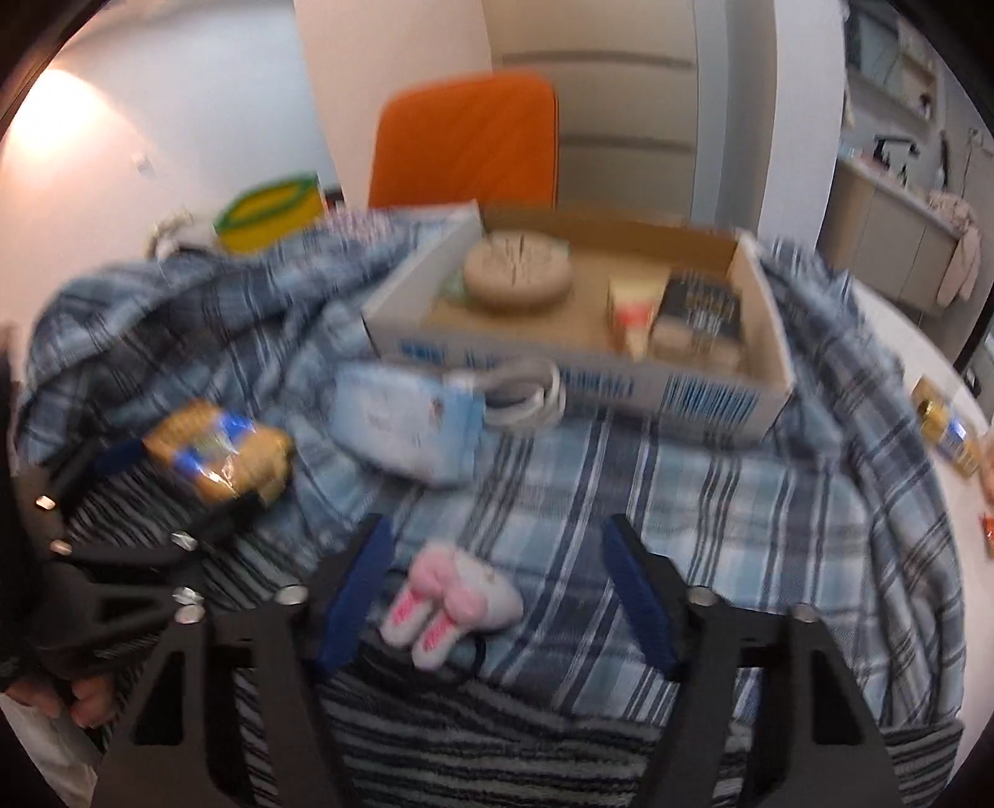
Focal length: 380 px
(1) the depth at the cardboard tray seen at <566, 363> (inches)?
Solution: Looks like 7.3 in.
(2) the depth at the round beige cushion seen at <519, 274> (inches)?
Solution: Looks like 10.1 in.
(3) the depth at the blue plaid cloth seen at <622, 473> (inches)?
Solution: Looks like 6.8 in.
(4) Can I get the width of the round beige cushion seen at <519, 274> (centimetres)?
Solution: 8.1 cm wide.
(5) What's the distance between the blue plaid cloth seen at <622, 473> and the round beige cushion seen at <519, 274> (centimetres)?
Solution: Around 15.9 cm.
